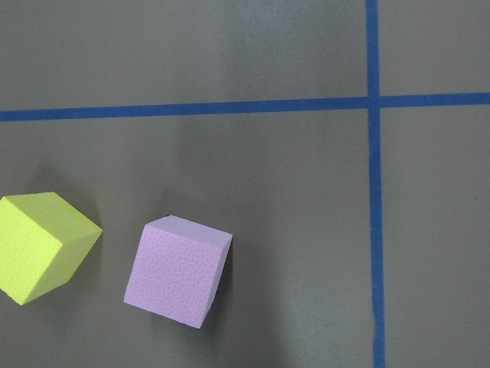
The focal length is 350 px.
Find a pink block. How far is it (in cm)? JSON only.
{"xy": [181, 254], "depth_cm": 25.4}
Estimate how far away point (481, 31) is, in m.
0.291
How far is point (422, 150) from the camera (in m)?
0.299
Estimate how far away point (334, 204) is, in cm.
30.7
